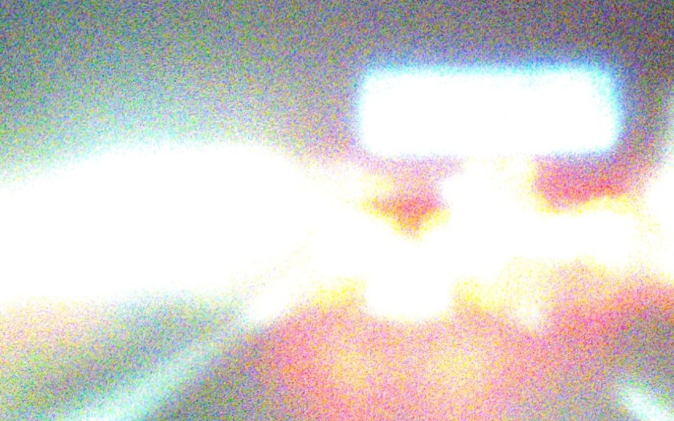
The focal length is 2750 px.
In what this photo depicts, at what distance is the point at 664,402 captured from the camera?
20.9 m

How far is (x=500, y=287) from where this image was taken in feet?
94.5

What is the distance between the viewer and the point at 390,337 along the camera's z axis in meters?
28.7

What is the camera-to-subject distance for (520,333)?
28793mm

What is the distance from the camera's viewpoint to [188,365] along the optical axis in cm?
2574
